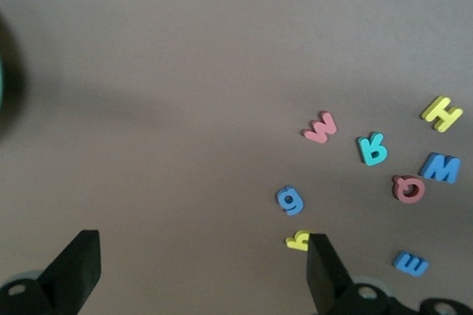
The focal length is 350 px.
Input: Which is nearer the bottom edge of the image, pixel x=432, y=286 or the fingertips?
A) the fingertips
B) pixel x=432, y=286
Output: B
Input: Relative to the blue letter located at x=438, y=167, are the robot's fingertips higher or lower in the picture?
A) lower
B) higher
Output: A
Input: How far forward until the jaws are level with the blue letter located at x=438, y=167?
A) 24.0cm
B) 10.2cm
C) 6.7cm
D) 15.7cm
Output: A
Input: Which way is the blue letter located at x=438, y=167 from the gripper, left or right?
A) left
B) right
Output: B
